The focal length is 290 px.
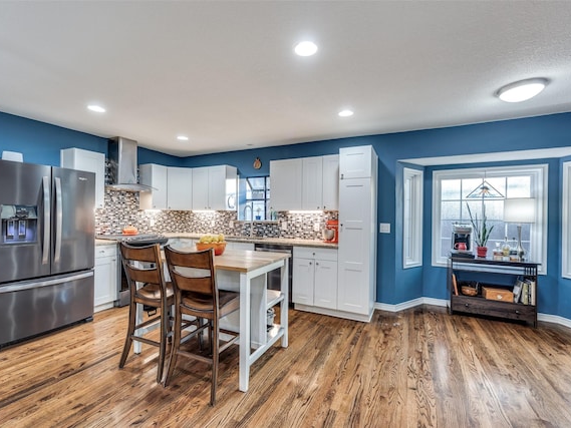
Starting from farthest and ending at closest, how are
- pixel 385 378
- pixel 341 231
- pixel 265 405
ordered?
pixel 341 231
pixel 385 378
pixel 265 405

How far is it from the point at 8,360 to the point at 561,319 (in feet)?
19.5

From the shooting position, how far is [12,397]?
1.99m

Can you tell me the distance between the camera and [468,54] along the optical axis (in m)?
2.11

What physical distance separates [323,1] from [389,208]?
3.00m

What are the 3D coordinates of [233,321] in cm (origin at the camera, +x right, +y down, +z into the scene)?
(-52, 105, 284)

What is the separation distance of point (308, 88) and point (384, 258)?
255 centimetres

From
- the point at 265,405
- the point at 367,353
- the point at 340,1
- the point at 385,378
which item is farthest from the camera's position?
the point at 367,353

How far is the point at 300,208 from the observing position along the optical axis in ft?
14.4

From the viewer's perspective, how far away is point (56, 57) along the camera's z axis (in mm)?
2092

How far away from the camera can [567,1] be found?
159 cm

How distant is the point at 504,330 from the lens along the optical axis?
136 inches

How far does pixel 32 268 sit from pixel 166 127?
2.19 meters

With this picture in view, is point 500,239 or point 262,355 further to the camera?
point 500,239

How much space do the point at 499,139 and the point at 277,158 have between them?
300cm

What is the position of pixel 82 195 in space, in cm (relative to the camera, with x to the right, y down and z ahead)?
(-234, -21, 327)

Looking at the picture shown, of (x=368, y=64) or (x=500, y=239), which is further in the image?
(x=500, y=239)

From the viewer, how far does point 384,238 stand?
4.10 metres

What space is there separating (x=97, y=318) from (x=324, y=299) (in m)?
2.86

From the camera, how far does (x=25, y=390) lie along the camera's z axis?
207 cm

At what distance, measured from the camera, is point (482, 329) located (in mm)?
3457

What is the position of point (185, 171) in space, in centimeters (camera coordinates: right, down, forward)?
(-186, -78, 531)

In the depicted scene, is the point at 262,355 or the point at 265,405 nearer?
the point at 265,405
